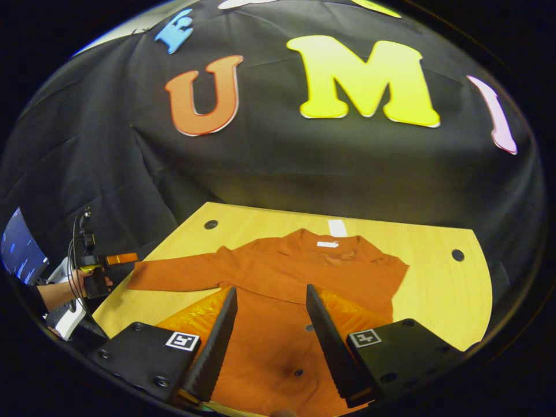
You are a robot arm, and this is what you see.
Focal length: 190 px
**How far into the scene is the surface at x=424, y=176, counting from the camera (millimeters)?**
403 millimeters

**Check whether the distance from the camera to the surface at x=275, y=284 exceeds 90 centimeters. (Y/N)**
N

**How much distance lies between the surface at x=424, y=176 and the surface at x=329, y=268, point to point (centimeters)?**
39.8 centimeters

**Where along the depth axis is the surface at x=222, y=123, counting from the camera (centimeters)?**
50.1 centimeters

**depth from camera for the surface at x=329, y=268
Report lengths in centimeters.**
41.5 centimeters

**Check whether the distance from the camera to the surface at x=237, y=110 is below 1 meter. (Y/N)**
Y

